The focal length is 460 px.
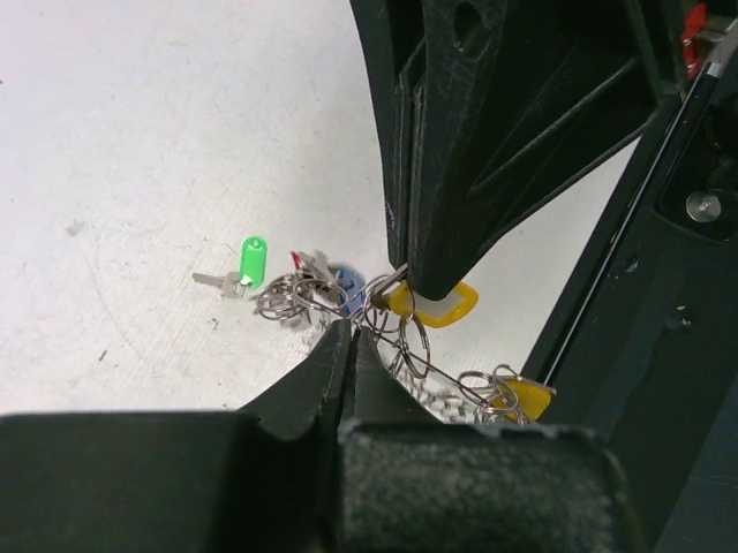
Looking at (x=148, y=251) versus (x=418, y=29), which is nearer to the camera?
(x=418, y=29)

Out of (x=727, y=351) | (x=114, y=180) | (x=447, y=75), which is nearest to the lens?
(x=447, y=75)

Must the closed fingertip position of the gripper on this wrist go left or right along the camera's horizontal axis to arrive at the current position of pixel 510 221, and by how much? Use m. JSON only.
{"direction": "right", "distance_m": 0.044}

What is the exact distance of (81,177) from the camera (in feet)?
1.48

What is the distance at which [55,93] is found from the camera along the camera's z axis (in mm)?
465

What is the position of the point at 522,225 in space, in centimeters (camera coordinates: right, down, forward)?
(14.5, -5.2, 41.8)

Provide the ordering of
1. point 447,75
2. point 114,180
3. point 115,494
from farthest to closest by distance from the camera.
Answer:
1. point 114,180
2. point 447,75
3. point 115,494

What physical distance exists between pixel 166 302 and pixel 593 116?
1.338 feet

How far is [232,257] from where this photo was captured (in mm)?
430

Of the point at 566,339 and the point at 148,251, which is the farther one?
the point at 148,251

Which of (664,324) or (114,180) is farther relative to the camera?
(114,180)

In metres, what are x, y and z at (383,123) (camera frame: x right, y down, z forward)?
(0.004, -0.042, 0.120)

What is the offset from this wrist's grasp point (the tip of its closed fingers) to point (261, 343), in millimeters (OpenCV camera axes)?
(-92, 40, 268)

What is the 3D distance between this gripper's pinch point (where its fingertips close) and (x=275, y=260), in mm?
292

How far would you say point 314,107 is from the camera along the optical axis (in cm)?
44.5

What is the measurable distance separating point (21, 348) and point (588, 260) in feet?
1.78

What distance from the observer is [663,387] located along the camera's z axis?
39.1 centimetres

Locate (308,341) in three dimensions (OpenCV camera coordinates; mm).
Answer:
(-53, 55, 416)

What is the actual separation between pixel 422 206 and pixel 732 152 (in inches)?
17.07

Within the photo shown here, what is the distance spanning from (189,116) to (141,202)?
9.8cm

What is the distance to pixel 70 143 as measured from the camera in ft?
1.50

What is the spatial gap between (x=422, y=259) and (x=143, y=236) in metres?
0.39

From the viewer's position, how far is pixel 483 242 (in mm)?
127

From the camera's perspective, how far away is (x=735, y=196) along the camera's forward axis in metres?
0.40

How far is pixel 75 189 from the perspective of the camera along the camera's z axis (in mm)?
450

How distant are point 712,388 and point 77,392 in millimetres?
573

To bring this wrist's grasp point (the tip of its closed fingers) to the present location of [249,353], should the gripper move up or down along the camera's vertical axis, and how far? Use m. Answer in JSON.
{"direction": "down", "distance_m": 0.049}
